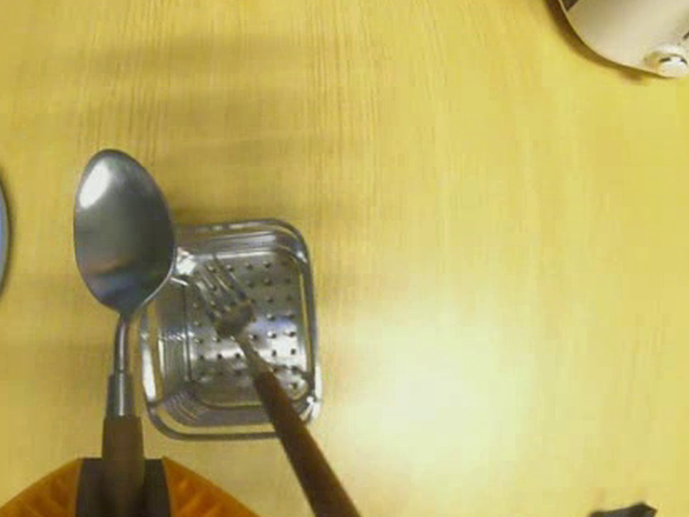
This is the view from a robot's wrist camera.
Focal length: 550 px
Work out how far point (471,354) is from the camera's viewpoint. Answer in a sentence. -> It's 0.314 metres away.
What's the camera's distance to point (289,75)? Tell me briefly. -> 0.339 metres, roughly.
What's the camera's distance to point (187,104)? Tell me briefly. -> 0.334 metres from the camera.
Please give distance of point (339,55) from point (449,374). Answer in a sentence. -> That's roughly 0.235 metres.
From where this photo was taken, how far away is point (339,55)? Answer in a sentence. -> It's roughly 0.342 metres from the lens.
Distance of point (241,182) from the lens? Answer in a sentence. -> I'd say 0.326 metres.
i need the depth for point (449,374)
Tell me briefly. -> 0.311 metres.
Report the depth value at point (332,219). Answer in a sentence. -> Point (332,219) sits about 0.324 metres away.
